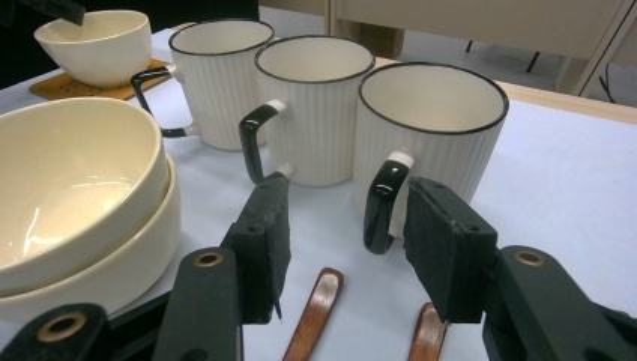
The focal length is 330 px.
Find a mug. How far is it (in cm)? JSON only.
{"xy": [431, 107], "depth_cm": 23.7}
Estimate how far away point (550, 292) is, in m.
0.057
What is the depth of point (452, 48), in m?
2.228
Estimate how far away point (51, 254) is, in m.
0.129
